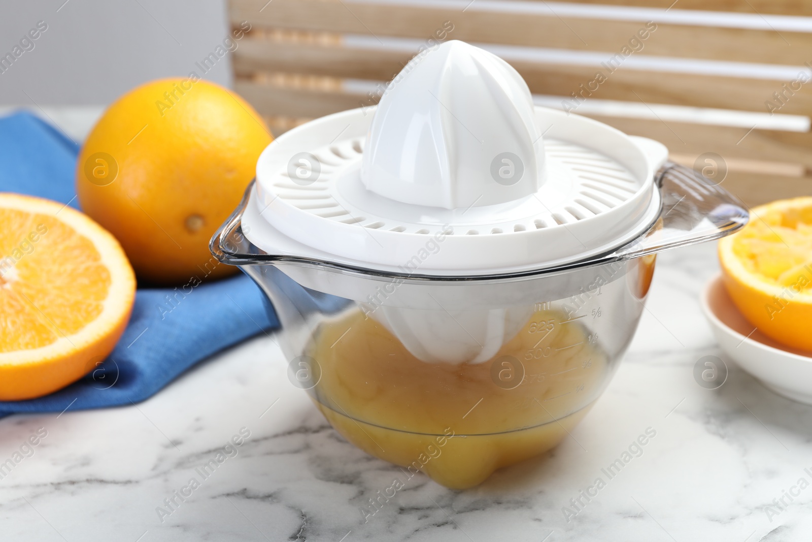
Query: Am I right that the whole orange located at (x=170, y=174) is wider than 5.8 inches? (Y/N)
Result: N.
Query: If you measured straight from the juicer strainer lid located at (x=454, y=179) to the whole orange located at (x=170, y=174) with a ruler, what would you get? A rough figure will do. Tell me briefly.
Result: Estimated: 6 inches.
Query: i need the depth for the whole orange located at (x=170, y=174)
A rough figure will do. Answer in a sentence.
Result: I'd say 18 inches.
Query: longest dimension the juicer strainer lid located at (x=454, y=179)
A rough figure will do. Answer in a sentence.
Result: It comes to about 5 inches.
